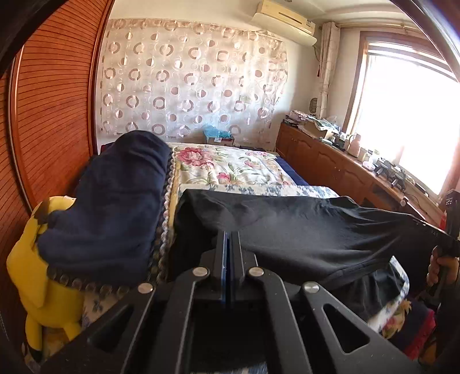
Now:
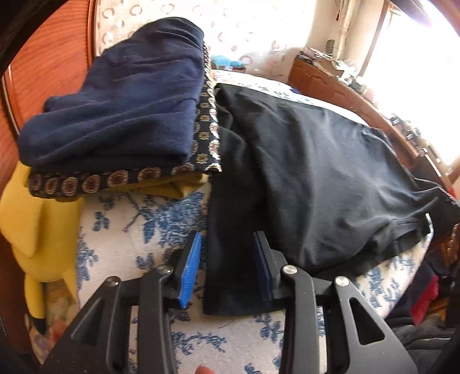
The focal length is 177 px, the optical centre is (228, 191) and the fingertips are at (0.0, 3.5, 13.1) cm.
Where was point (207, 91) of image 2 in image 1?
[162, 225]
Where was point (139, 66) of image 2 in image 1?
[115, 195]
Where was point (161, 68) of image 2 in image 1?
[130, 201]
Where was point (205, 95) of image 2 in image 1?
[159, 230]
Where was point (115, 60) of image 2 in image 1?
[98, 181]
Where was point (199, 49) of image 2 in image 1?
[161, 174]
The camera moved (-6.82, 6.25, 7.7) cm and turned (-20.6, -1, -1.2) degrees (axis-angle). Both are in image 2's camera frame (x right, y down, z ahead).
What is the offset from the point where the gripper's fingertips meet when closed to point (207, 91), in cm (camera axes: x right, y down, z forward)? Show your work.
Match in image 1: (162, 225)
Lens distortion: too large to triangulate
Estimated depth ≈ 16.3 cm
Right of the camera ≈ -2.2 cm
Down from the camera ≈ -10.4 cm
From the fingertips = (right, down, depth) - fingertips = (-2.2, -10.4, 16.3) - (0.0, 3.5, 13.1) = (-2.2, -13.9, 3.2) cm
Between the fingers? no
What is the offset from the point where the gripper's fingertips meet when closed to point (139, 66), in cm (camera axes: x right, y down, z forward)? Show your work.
Match in image 1: (115, 195)
Lens distortion: too large to triangulate
Estimated depth ≈ 14.4 cm
Right of the camera ≈ -10.1 cm
Down from the camera ≈ -14.1 cm
From the fingertips = (right, down, depth) - fingertips = (-10.1, -14.1, 14.4) - (0.0, 3.5, 13.1) = (-10.1, -17.6, 1.3) cm
Between the fingers? no
